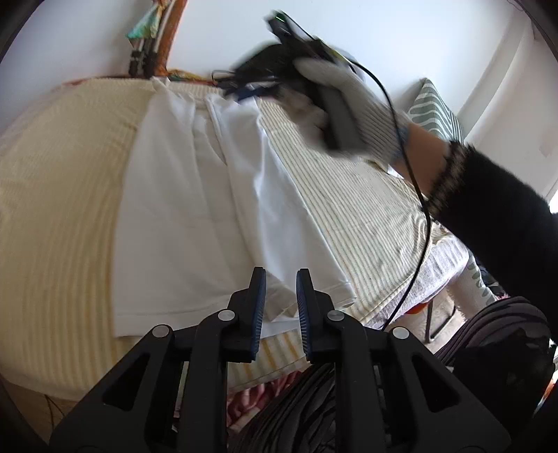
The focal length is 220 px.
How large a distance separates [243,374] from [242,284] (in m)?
0.071

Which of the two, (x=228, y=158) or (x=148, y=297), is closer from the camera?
(x=148, y=297)

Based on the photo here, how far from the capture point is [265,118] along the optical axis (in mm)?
401

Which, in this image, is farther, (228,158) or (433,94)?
(433,94)

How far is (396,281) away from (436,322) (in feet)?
3.126

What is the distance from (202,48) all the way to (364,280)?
0.633 metres

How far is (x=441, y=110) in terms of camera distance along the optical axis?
0.673 metres

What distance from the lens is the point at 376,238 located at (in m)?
0.281

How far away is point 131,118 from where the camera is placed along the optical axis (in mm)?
240

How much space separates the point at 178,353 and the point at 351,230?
24.9 cm

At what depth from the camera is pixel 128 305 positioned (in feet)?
0.373

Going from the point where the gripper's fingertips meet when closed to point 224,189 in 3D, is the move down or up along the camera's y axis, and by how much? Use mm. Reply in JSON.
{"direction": "up", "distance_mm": 68}

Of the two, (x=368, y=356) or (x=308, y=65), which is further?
(x=308, y=65)

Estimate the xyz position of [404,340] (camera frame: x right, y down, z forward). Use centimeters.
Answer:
(4.6, 4.3, 5.9)

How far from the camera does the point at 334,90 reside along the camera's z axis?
150 mm

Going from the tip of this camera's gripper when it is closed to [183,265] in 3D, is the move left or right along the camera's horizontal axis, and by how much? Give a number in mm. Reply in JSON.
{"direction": "left", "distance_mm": 74}

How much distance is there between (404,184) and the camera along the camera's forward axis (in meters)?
0.488

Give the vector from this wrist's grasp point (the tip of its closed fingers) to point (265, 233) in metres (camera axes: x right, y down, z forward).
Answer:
(-0.012, -0.025, 0.065)

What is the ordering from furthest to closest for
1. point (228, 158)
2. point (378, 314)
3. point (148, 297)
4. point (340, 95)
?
1. point (228, 158)
2. point (378, 314)
3. point (340, 95)
4. point (148, 297)

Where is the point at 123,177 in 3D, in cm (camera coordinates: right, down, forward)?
(-16.0, -4.6, 17.6)

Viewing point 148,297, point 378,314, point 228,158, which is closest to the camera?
point 148,297

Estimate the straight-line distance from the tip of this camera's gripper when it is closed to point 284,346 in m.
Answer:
0.062

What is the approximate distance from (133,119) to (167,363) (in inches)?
13.04

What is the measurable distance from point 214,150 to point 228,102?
16.6 cm

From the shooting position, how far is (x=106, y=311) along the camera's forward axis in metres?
0.102

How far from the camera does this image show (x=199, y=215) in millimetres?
185

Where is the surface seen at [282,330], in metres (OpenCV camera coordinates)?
(0.002, 0.084, 0.152)
